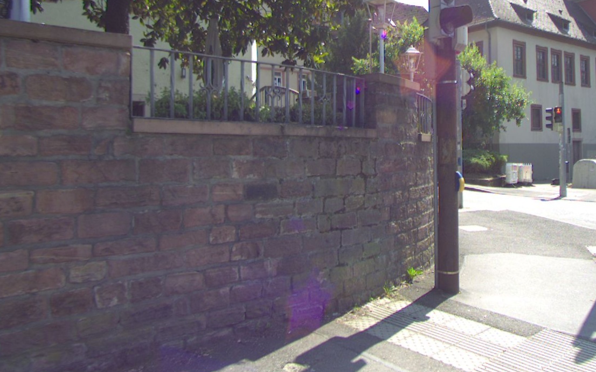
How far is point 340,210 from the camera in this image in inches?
177

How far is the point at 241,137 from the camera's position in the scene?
384 cm

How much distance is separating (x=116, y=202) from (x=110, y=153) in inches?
11.4

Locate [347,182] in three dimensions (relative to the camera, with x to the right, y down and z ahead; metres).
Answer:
(0.43, -0.03, 4.54)

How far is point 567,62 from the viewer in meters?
36.7

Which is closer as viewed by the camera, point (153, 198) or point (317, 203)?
point (153, 198)

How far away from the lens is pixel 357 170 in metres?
4.62

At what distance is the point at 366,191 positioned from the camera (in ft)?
15.5

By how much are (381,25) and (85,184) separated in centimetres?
336

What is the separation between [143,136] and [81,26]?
2.36 ft

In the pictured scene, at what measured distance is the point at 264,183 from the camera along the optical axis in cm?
393

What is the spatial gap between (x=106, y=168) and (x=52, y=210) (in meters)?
0.38

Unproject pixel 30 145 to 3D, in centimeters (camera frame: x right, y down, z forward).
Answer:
(-147, -22, 303)

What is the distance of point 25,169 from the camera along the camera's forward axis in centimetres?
303

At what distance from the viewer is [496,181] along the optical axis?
23.6m

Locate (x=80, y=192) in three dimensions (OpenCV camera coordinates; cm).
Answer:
(-127, 4, 322)

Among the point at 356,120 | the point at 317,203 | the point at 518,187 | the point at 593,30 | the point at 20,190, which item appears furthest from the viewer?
the point at 593,30

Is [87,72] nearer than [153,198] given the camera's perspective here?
Yes

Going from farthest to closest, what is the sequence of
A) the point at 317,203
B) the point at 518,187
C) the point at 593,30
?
1. the point at 593,30
2. the point at 518,187
3. the point at 317,203

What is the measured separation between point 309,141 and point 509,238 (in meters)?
5.08

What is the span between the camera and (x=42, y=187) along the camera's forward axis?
3074 millimetres

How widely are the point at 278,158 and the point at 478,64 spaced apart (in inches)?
987

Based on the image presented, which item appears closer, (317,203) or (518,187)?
(317,203)
